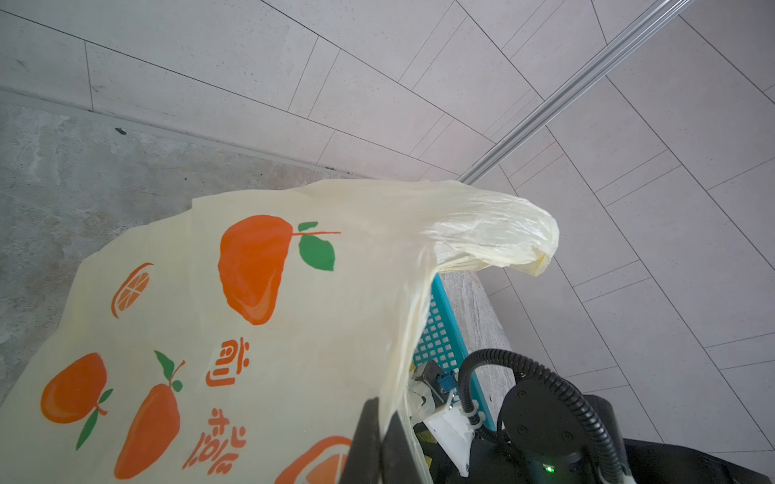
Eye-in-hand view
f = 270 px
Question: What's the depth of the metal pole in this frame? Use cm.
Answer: ~53.7cm

